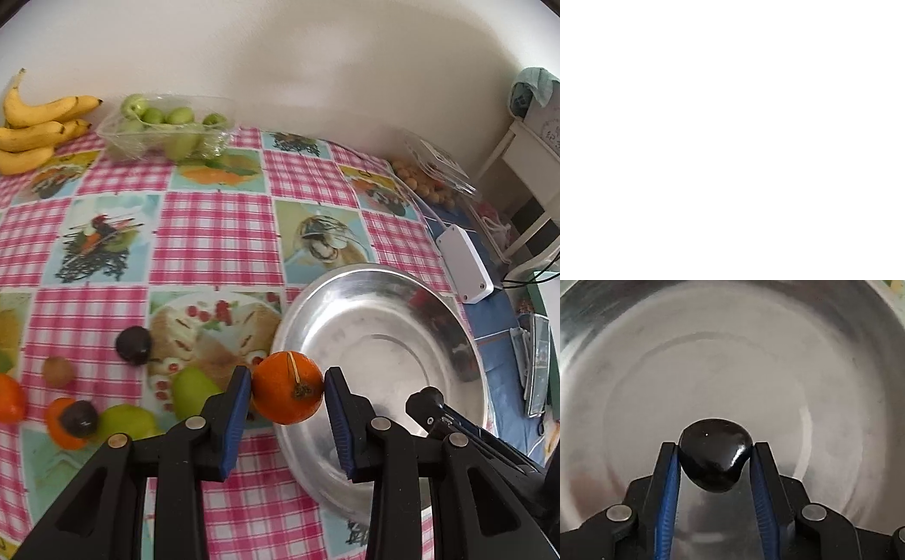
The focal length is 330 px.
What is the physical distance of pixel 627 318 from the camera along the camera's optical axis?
0.621 ft

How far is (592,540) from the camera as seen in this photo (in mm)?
71

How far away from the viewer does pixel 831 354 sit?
16.9 cm

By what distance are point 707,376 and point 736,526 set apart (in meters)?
0.083

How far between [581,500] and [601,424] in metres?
0.046

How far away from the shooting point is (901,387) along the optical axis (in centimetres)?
14.5

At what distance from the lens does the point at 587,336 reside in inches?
7.24

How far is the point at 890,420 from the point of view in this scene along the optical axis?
0.497ft

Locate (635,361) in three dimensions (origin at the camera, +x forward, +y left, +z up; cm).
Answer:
(18.5, 5.8, 3.4)

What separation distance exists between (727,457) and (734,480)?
0.010 m

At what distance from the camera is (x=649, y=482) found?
3.88 inches

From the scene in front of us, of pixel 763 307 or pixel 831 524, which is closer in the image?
pixel 831 524

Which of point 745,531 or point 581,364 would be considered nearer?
point 745,531

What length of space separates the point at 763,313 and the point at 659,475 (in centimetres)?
11.9

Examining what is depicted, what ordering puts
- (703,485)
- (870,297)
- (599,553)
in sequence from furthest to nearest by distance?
(870,297) > (703,485) > (599,553)

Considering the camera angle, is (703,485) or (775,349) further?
(775,349)

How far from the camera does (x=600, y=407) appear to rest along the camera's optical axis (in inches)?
7.11

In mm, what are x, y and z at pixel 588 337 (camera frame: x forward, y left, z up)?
(184, 90, 50)

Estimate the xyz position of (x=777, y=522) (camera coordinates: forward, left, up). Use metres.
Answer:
(0.083, -0.012, -0.027)

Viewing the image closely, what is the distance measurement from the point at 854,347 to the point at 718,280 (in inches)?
3.55

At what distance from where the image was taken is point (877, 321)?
0.484ft

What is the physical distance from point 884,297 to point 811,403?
66mm

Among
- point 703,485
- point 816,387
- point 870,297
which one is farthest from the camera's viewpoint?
point 816,387
